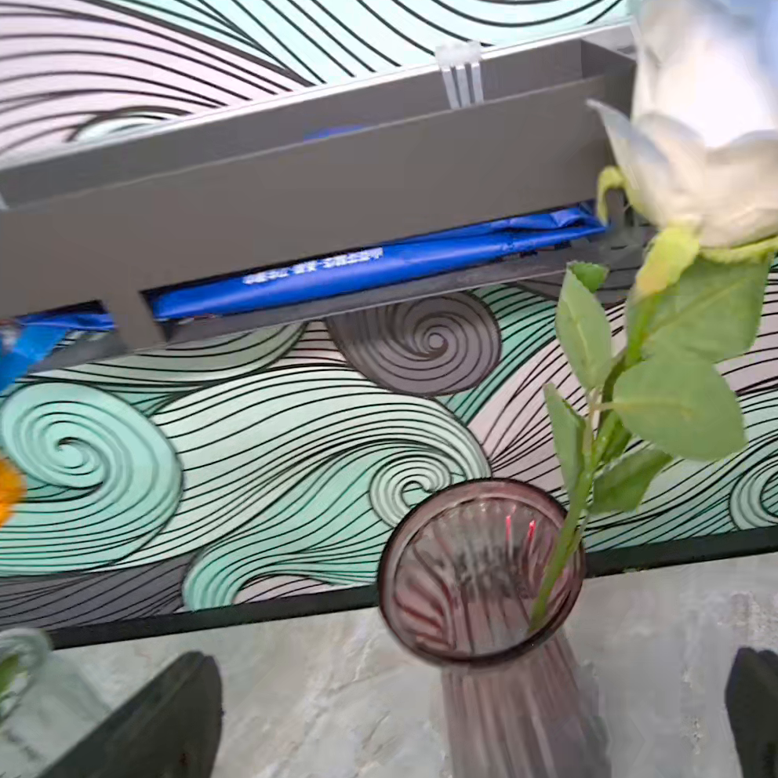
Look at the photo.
I need to move sideways to line up with the white rose, and the move is 0.06 meters right.
Moving straight along its axis, the tool tip reaches the level of the white rose after 0.06 meters.
The approach-axis offset between the TCP and the purple vase is 0.15 meters.
